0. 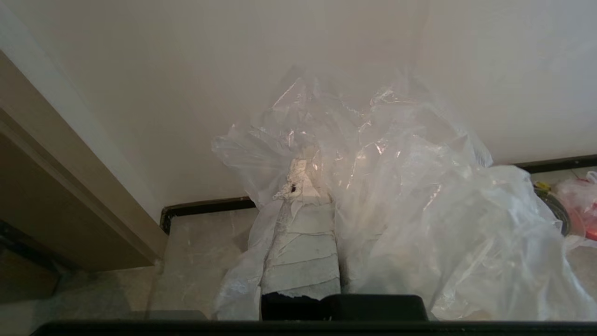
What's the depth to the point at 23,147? 46 centimetres
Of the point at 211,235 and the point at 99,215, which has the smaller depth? the point at 99,215
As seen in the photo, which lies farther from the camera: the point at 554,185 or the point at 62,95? the point at 554,185
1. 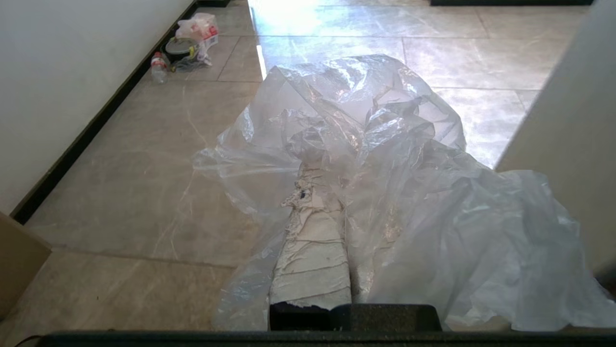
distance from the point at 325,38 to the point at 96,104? 106 centimetres
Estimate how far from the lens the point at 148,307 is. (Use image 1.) 75 centimetres
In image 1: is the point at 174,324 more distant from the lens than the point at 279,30 no
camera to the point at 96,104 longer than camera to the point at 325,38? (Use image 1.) no
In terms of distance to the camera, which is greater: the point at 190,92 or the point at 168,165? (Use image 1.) the point at 190,92
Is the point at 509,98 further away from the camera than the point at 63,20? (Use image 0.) yes
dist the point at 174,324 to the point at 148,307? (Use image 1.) 9 centimetres
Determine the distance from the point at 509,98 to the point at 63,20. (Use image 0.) 89 centimetres
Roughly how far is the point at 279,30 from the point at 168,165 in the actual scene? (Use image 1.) 99 centimetres
